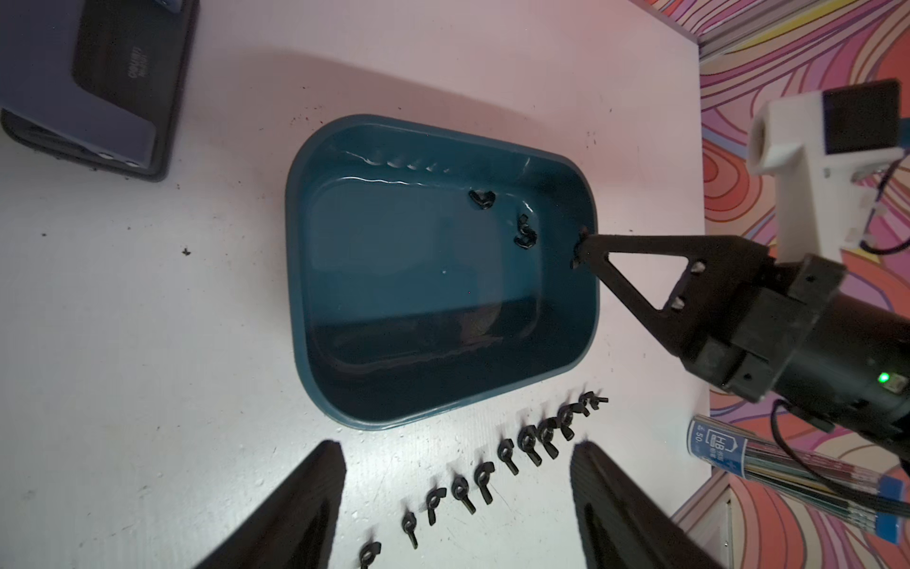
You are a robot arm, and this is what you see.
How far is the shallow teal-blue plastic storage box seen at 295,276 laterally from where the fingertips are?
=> left 7.8 cm
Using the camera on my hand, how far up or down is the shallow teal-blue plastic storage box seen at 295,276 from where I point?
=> up 2.0 cm
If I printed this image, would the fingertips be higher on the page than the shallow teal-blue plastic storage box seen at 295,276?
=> no
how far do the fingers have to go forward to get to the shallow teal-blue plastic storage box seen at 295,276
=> 7.6 cm
